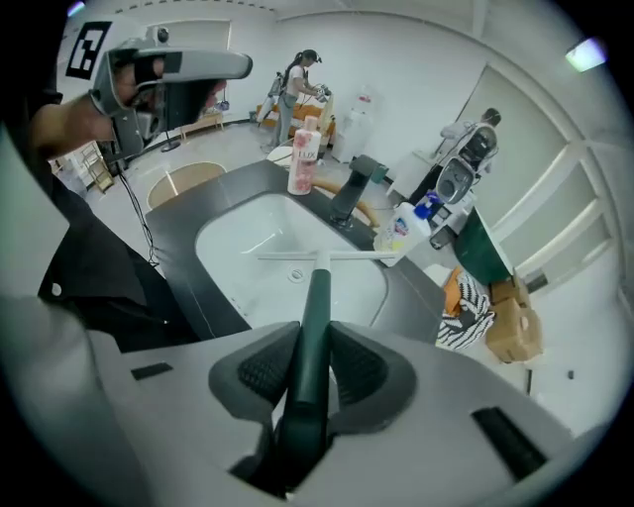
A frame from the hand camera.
Out of the point at <359, 130> and the point at <413, 320>, which one is the farther away?
The point at <359, 130>.
How far from the camera would you say the point at <392, 163> is?
~2.16 metres.
Need to know how much deeper the point at <329, 152> is than the point at <234, 161>.
~0.77 metres.
Is the point at <341, 275> or the point at <205, 155> the nearer one?
The point at <341, 275>.
